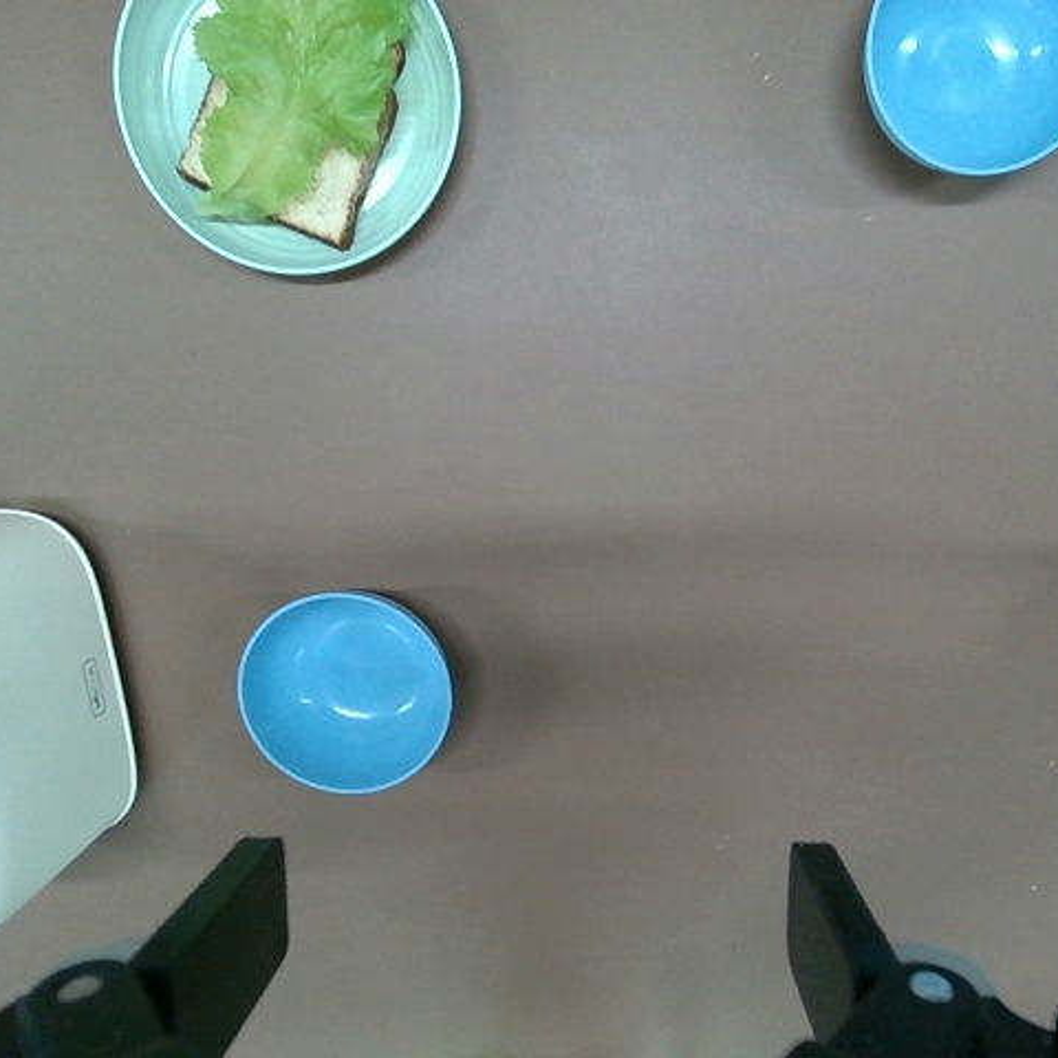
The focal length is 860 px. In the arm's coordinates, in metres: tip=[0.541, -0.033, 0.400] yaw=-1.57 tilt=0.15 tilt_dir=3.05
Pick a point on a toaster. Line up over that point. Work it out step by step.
Toaster: at (7, 737)
Going straight down, the gripper lands at: (587, 487)
Offset right in the image: about -0.323 m
Offset up in the image: about -0.113 m
Image right, in the arm's axes = (cos(yaw), sin(yaw)) = (cos(-1.57), sin(-1.57)) = (0.001, -1.000)
Image up, in the arm's axes = (-sin(yaw), cos(yaw)) = (1.000, 0.001)
Move = offset right * image right + offset up * image up = -0.323 * (0.001, -1.000) + (-0.113) * (1.000, 0.001) = (-0.113, 0.323) m
Goal = tip + move = (0.541, -0.033) + (-0.113, 0.323) = (0.428, 0.290) m
Length of the move = sqrt((-0.113)^2 + 0.323^2) = 0.342 m
Lined up already (within 0.02 m)? 0.342 >= 0.02, so no
